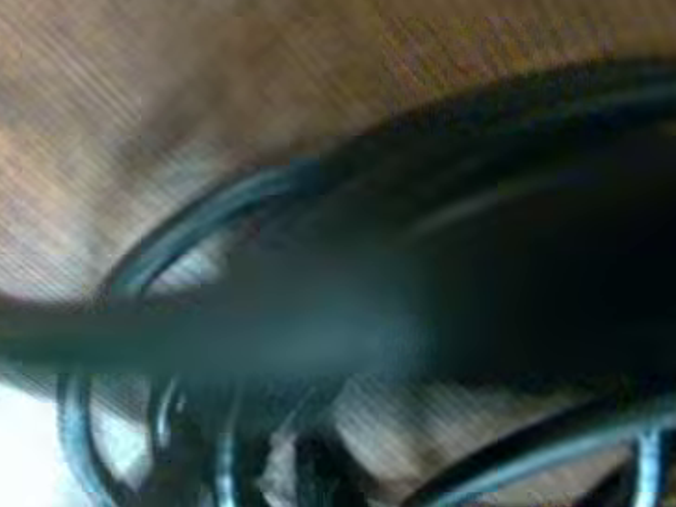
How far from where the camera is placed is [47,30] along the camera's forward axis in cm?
7.7

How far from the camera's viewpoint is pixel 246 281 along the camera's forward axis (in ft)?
0.337

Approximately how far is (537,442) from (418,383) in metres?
0.026

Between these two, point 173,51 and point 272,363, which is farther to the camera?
point 272,363

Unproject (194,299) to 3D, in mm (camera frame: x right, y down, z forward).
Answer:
(-25, 8, 104)

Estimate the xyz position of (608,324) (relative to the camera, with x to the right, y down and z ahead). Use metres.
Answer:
(0.045, 0.012, 0.109)

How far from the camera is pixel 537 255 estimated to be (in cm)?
10.0

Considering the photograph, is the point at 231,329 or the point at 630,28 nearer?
the point at 630,28

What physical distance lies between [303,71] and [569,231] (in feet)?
0.157

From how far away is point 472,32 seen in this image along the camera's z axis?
0.264 ft

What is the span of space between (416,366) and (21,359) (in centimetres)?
7.6

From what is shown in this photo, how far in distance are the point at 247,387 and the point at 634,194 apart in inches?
2.85

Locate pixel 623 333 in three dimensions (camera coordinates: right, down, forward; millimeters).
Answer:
(48, 13, 110)

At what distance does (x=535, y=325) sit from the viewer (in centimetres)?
10.9

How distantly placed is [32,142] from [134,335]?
0.040m

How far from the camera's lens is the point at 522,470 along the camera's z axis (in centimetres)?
12.7

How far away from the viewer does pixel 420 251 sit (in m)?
0.099

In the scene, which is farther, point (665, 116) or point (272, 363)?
point (272, 363)

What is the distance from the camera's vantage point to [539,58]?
8.3 cm

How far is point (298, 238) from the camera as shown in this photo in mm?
98
